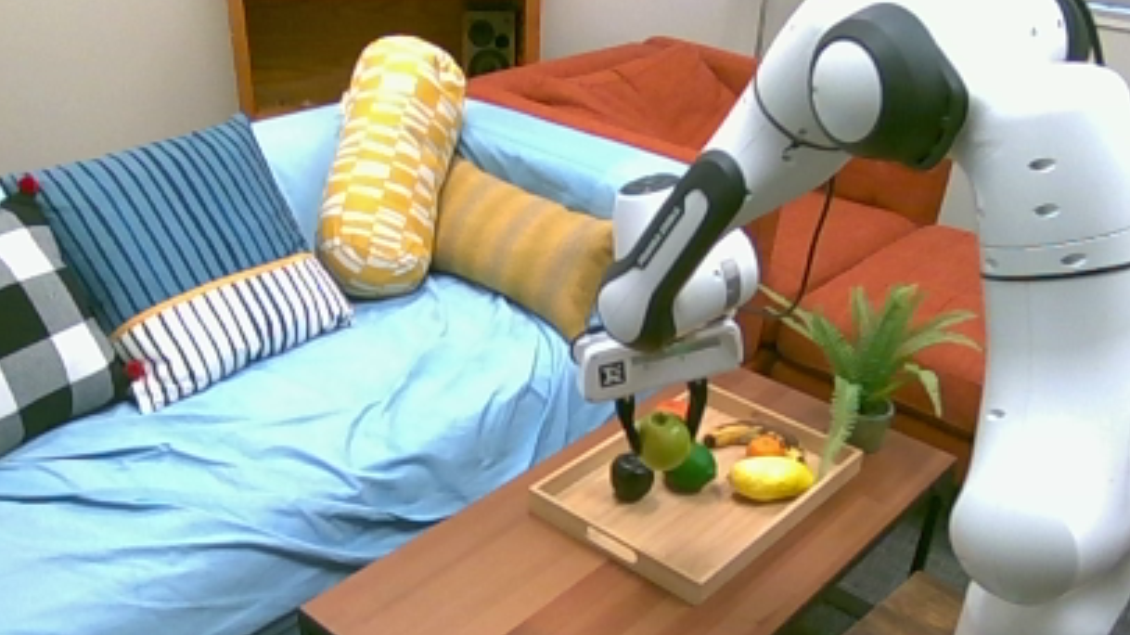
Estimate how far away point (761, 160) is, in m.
0.945
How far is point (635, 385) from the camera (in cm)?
131.0
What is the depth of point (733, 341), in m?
1.300
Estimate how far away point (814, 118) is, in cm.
89.6
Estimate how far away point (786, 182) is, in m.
0.953
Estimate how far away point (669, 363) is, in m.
1.302
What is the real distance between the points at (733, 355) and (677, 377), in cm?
7.1
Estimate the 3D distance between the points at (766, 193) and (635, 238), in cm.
23.8
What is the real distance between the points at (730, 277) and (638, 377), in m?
0.211
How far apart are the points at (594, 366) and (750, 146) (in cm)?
38.3
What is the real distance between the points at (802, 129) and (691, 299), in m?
0.231
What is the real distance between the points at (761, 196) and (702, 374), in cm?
38.0
